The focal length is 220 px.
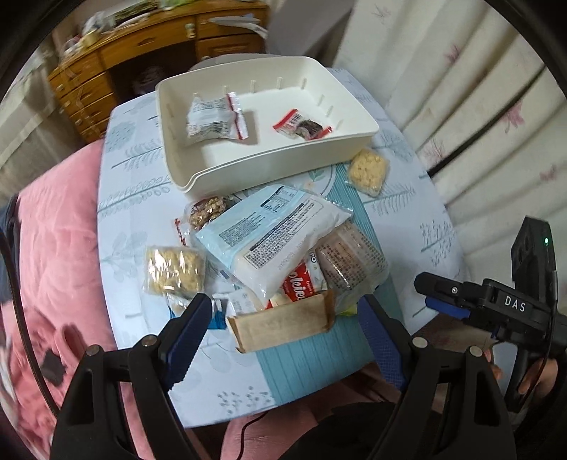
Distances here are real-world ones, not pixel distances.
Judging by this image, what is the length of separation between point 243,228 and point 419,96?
1.550 ft

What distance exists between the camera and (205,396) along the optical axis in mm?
227

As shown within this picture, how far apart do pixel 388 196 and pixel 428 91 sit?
272mm

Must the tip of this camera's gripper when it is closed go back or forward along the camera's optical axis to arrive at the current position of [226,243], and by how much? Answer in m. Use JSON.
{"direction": "forward", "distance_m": 0.115}

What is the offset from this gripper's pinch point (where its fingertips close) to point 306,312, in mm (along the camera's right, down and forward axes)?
(29, 51, 120)

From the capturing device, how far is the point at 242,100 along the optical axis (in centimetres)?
38.0

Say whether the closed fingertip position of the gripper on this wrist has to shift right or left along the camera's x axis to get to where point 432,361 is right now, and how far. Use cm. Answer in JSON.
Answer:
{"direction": "right", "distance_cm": 5.7}

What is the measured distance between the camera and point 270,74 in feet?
1.17

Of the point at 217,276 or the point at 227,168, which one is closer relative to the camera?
the point at 227,168

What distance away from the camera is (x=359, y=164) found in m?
0.34

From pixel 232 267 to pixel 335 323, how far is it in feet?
0.54

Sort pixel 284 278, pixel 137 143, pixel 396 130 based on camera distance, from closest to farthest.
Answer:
1. pixel 284 278
2. pixel 137 143
3. pixel 396 130

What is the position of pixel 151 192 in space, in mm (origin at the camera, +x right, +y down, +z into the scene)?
(-210, -76, 299)

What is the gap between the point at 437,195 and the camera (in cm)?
39.3

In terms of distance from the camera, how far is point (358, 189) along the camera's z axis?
356 millimetres

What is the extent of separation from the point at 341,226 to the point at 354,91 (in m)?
0.43

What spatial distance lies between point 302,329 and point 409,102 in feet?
1.72

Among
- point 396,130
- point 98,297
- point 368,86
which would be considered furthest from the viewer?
point 368,86

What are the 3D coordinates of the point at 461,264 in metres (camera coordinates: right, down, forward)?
(0.387, 0.053, 0.353)

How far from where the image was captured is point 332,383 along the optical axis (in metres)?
0.26

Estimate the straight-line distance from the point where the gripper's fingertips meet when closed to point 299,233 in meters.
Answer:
0.11

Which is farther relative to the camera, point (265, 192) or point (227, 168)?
point (265, 192)

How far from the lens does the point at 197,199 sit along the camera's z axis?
0.28 m

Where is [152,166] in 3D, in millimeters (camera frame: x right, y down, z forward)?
(-222, -127, 313)

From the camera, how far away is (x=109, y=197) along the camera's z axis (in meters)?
0.28

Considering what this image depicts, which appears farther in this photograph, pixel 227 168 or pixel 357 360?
pixel 357 360

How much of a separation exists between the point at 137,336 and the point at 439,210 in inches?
23.54
